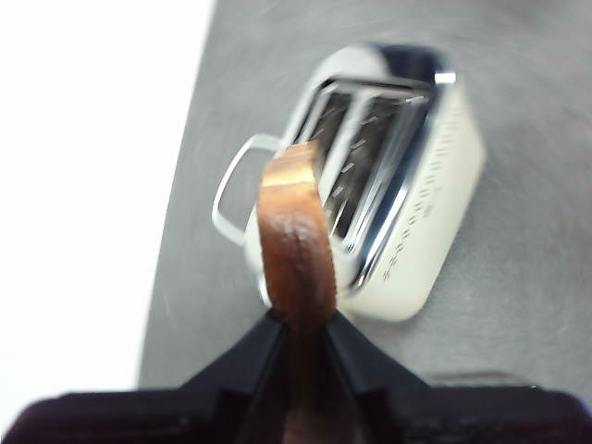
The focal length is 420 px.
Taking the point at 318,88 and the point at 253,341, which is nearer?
the point at 253,341

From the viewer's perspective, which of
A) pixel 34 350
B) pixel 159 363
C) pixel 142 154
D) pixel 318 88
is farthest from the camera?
pixel 142 154

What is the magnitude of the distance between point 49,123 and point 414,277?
23.65 inches

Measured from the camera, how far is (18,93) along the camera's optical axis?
2.078 ft

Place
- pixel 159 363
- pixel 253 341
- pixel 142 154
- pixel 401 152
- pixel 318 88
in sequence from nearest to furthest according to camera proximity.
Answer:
pixel 253 341, pixel 401 152, pixel 318 88, pixel 159 363, pixel 142 154

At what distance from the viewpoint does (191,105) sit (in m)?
0.863

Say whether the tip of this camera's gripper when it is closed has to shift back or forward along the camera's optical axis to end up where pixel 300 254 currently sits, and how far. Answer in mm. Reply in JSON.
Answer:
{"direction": "back", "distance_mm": 19}

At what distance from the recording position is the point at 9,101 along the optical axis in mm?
624

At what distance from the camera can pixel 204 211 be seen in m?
0.753

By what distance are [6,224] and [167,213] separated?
0.866 feet

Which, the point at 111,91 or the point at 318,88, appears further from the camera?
the point at 111,91

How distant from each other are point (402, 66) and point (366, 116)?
5.3cm

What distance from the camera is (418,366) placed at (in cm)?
48.0

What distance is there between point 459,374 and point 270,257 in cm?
42.1

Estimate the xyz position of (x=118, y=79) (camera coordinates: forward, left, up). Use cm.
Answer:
(74.7, 32.5, 25.4)

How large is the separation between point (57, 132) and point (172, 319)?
0.353 m

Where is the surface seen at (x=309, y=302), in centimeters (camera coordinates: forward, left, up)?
(10.6, -0.2, -2.0)

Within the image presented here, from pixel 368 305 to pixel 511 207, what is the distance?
21.2cm

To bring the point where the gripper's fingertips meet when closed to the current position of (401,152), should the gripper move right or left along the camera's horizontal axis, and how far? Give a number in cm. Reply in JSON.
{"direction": "right", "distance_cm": 8.4}

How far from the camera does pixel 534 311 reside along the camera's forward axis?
0.433 meters

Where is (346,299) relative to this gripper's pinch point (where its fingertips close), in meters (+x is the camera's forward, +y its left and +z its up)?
(0.233, -0.036, -0.036)

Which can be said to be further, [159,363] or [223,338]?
[159,363]

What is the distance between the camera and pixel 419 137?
355 mm

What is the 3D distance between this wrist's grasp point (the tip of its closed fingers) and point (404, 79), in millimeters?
312

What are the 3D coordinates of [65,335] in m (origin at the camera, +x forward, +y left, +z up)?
(0.649, 0.366, -0.174)

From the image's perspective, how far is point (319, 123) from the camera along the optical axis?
1.412ft

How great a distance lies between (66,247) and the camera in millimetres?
660
